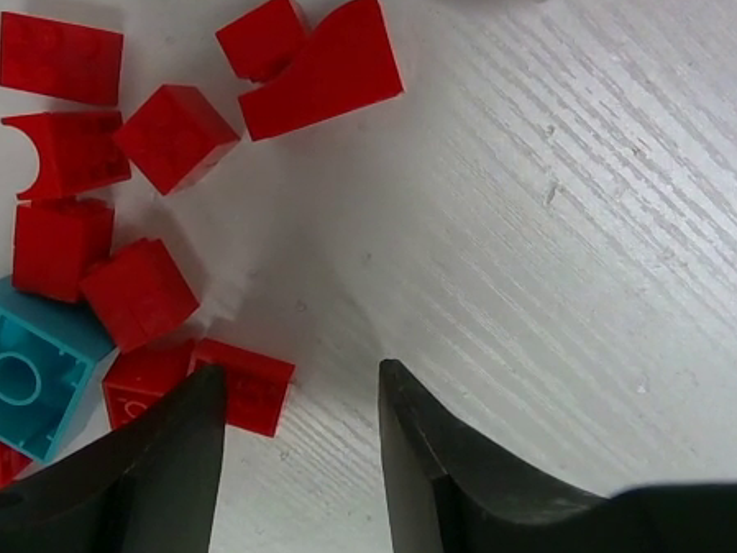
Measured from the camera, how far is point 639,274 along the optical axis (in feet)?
0.479

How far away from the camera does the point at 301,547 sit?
17.1 centimetres

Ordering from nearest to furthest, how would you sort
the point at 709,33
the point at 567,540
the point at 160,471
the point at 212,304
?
the point at 567,540 → the point at 160,471 → the point at 709,33 → the point at 212,304

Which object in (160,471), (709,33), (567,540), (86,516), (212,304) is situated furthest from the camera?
(212,304)

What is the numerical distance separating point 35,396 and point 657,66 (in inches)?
5.92

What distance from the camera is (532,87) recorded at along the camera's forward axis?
138 mm

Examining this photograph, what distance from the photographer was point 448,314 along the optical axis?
15.1 centimetres

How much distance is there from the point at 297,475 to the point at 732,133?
4.95 inches

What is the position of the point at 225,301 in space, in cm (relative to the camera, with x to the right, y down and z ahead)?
(-3.4, 0.6, 15.5)

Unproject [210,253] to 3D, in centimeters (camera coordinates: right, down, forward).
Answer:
(-3.7, -0.5, 15.2)

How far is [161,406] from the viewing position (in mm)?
112

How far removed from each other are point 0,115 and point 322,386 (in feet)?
0.327

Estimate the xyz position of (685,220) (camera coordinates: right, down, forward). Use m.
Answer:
(0.067, -0.012, 0.142)

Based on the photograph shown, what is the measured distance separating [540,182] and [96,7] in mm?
104

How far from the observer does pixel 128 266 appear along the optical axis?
139 mm

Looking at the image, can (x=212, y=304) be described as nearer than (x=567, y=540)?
No

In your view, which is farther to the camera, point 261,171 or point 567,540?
point 261,171

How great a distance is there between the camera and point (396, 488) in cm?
10.6

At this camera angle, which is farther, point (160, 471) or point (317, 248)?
point (317, 248)

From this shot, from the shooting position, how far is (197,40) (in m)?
0.140

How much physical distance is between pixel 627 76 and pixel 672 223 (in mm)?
33

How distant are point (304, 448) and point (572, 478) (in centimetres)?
6.6

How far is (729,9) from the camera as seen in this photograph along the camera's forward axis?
0.431 feet
